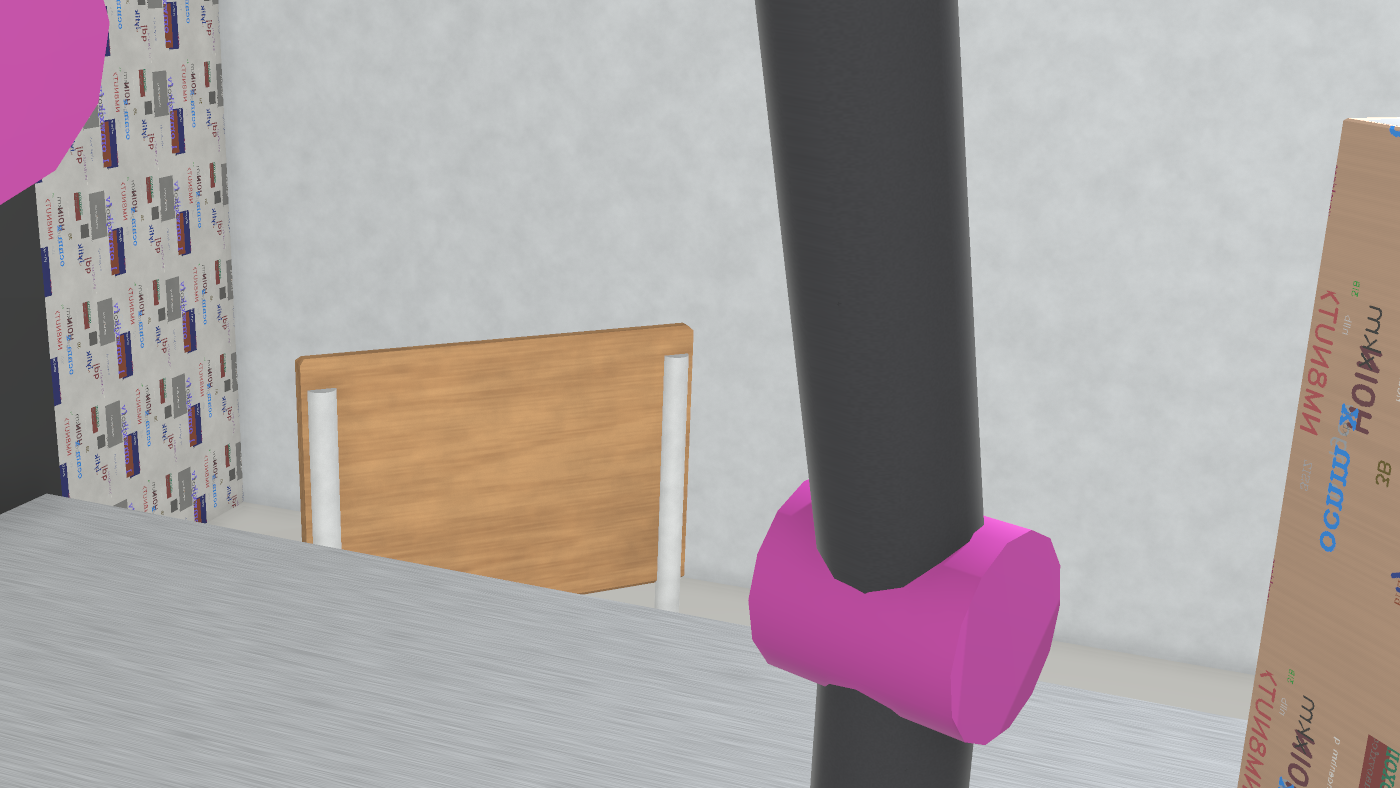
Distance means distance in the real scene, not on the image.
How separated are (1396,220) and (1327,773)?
0.18 metres

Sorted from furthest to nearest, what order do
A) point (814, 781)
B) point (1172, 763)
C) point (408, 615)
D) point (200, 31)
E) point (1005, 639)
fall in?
point (200, 31)
point (408, 615)
point (1172, 763)
point (814, 781)
point (1005, 639)

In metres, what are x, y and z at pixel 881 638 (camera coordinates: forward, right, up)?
(0.413, 0.048, -0.065)

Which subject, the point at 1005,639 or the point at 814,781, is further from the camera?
the point at 814,781

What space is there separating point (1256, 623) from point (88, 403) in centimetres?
216.9

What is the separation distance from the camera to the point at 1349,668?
490mm

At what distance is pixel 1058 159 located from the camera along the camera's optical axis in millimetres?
2676

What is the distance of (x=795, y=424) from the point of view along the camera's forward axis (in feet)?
9.71

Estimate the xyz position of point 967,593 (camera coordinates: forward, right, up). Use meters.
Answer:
(0.402, 0.069, -0.051)

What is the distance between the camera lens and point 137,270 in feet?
9.77

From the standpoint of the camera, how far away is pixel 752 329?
2937 mm

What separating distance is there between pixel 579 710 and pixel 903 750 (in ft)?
0.89

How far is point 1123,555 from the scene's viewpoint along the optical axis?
2827 mm

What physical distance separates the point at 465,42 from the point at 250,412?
0.96m

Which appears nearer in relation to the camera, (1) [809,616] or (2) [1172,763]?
(1) [809,616]

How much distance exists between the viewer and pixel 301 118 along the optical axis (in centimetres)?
312.1

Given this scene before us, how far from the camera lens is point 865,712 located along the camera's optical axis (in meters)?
0.43

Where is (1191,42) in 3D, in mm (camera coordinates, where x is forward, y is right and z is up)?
(2558, 807, 577)

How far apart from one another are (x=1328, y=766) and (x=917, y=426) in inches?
8.55

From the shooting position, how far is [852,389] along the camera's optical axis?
0.39m

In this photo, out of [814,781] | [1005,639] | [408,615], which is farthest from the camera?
[408,615]

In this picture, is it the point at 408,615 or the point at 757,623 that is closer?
the point at 757,623

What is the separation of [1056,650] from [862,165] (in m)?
2.65
